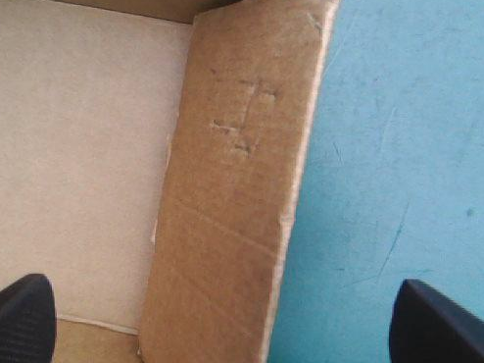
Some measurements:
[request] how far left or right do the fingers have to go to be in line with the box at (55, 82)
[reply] 9.4 centimeters to the left
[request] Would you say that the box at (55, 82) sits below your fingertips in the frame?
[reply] No
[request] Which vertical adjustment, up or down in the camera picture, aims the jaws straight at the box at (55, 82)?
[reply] Up
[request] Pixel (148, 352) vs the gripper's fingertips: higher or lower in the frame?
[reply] Lower
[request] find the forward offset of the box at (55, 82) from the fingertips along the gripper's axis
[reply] 17.5 centimeters
